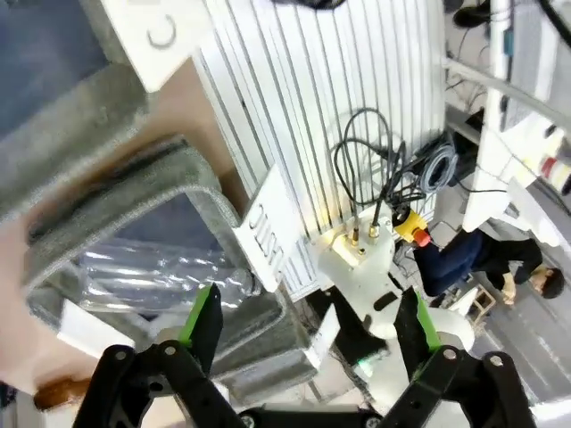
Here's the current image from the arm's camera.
How far is the surface at (420,363) from where the picture was taken? Round it. Reply in plain English. Depth: 11 centimeters.
I need to know: is the surface at (51,404) nearer the camera than the surface at (7,311) is? No.
How far apart are the surface at (7,311) and the surface at (176,356) in real space, point to point? Round it. Reply in plain English. Somewhere around 35 centimeters.
How big is the depth gap between the surface at (60,388) and the surface at (176,82)? Round it. Reply in plain English. Roughly 9 centimeters.
Not the pixel distance, the real one: how far is the surface at (420,363) from the surface at (176,82)? Round it. Reply in plain English. About 31 centimeters apart.
The surface at (127,365) is how far from the camera? Round it. Reply in plain English. I'd say 9 centimeters.
Give me the depth of the surface at (176,356). Round it. Reply in plain English. Looks like 10 centimeters.
